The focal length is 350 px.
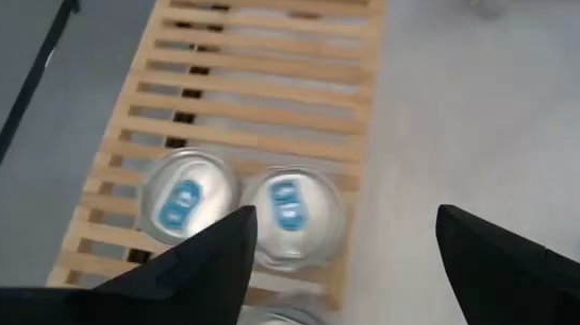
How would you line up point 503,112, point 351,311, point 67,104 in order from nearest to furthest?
point 351,311 < point 503,112 < point 67,104

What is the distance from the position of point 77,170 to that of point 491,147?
4.914 feet

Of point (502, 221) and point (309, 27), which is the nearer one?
point (309, 27)

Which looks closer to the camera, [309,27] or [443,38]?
[309,27]

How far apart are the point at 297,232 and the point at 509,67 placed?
1.634ft

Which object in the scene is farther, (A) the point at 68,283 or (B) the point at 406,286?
(B) the point at 406,286

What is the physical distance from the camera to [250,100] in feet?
1.170

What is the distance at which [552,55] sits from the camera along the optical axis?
0.492 m

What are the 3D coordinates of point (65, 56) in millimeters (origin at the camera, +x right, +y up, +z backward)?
(-1025, 486, -1629)

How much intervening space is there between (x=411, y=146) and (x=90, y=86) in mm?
1534

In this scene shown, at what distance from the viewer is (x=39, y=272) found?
1.320 m

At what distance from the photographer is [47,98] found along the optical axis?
1567mm

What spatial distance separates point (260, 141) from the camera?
0.325 metres

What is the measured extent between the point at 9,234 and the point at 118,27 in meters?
0.988

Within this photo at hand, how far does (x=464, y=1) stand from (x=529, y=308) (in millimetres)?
608

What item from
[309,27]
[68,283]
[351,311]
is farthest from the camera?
[351,311]

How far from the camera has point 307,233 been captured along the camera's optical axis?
16.3 centimetres

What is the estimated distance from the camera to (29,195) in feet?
4.678

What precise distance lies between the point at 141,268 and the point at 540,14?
2.194 ft

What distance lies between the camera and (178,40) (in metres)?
0.378

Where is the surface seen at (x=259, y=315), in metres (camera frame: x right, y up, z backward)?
(-0.014, -0.073, -0.164)

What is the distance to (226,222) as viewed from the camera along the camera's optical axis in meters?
0.093

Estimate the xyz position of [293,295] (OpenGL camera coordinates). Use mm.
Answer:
(3, -107, -276)
